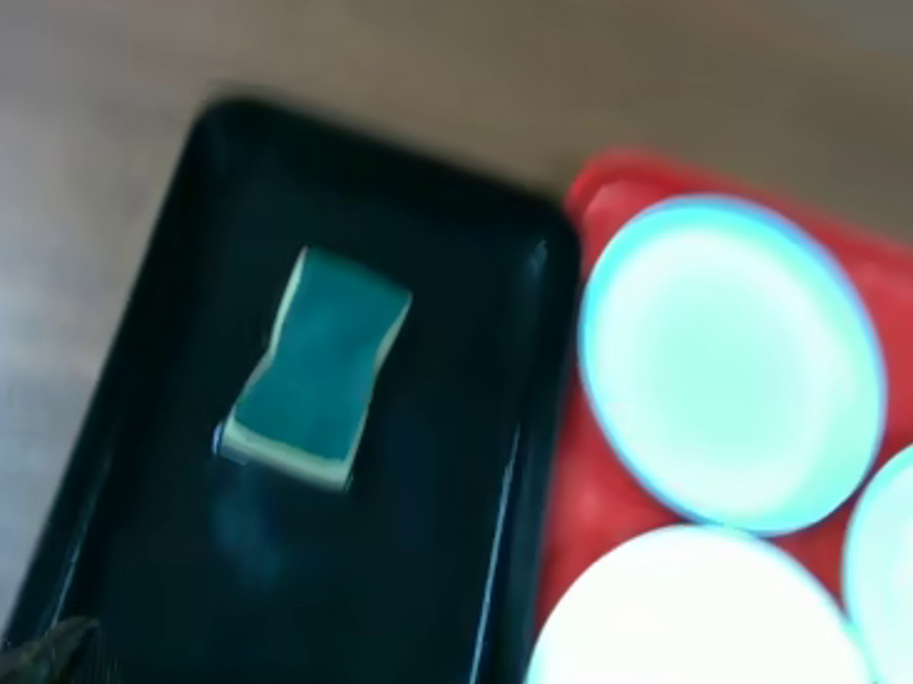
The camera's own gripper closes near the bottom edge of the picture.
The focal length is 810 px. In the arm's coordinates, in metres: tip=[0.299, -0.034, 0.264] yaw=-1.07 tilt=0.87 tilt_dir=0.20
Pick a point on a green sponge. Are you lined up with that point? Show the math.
Green sponge: at (294, 421)
Going straight down, the gripper lands at: (303, 673)
Gap right in the picture ~ -0.016 m
Gap up in the picture ~ 0.098 m
Picture right, in the arm's axes = (cos(yaw), sin(yaw)) = (cos(-1.07), sin(-1.07)) = (0.480, -0.877)
Picture up, in the arm's axes = (-sin(yaw), cos(yaw)) = (0.877, 0.480)
Move = gap right * picture right + gap up * picture up = -0.016 * (0.480, -0.877) + 0.098 * (0.877, 0.480) = (0.078, 0.061) m
Target = tip + move = (0.299, -0.034) + (0.078, 0.061) = (0.377, 0.027) m
Distance to move = sqrt(0.078**2 + 0.061**2) = 0.099 m
Lined up (within 0.02 m)? 0.099 >= 0.02, so no
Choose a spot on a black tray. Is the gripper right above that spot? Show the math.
Black tray: at (312, 610)
Going straight down, the gripper lands at: (303, 673)
Gap right in the picture ~ 0.001 m
Gap up in the picture ~ 0.025 m
Picture right, in the arm's axes = (cos(yaw), sin(yaw)) = (cos(-1.07), sin(-1.07)) = (0.480, -0.877)
Picture up, in the arm's axes = (-sin(yaw), cos(yaw)) = (0.877, 0.480)
Move = gap right * picture right + gap up * picture up = 0.001 * (0.480, -0.877) + 0.025 * (0.877, 0.480) = (0.022, 0.011) m
Target = tip + move = (0.299, -0.034) + (0.022, 0.011) = (0.321, -0.023) m
Distance to move = sqrt(0.022**2 + 0.011**2) = 0.025 m
Lined up (within 0.02 m)? 0.025 >= 0.02, so no
